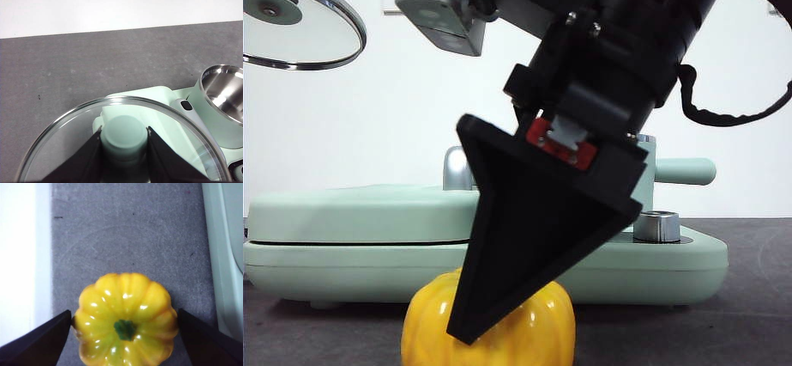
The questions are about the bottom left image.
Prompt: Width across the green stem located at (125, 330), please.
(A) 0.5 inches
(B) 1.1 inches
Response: A

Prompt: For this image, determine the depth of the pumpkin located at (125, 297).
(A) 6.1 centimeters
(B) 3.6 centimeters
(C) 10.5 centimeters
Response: C

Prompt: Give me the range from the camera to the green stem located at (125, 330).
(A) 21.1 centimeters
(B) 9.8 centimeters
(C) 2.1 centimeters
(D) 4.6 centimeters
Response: B

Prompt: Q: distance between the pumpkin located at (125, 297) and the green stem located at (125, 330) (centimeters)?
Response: 1.9 centimeters

